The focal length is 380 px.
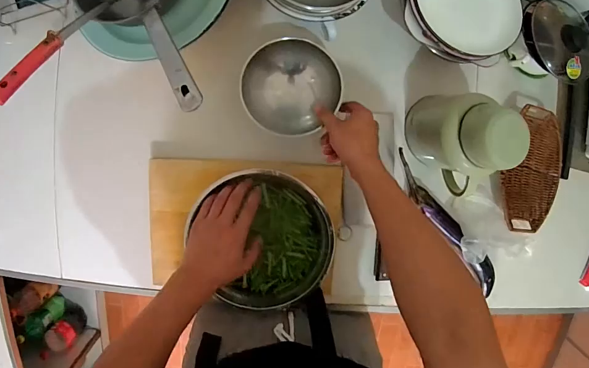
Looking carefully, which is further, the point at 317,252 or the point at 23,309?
the point at 23,309

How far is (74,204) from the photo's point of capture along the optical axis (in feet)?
2.131

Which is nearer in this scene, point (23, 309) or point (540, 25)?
point (540, 25)

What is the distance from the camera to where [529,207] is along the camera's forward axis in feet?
2.227

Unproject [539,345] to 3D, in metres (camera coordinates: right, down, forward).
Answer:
(1.240, 0.743, 1.477)

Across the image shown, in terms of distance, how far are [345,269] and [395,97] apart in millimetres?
328

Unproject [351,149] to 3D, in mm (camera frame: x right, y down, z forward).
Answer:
(77, -48, 512)

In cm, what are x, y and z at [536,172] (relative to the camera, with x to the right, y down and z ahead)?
(50.7, -4.4, 68.4)

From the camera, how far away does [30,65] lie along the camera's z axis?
1.203 ft

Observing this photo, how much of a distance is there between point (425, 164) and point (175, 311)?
50.3 cm

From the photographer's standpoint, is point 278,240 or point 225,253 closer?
point 225,253

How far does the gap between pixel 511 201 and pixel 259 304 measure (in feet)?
1.763

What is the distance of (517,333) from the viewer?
1.542m

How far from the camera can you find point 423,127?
646 millimetres

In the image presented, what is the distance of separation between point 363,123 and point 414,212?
182 millimetres

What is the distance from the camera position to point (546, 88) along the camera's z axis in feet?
2.203

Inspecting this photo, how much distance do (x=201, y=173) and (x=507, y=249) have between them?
24.75 inches

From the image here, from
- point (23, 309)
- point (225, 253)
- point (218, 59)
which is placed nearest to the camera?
point (225, 253)

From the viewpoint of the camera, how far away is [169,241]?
0.653 meters

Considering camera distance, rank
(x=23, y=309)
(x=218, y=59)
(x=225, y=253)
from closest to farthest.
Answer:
(x=225, y=253)
(x=218, y=59)
(x=23, y=309)

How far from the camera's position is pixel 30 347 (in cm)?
107.4

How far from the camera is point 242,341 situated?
57.8 cm

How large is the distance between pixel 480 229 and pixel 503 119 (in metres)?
0.253
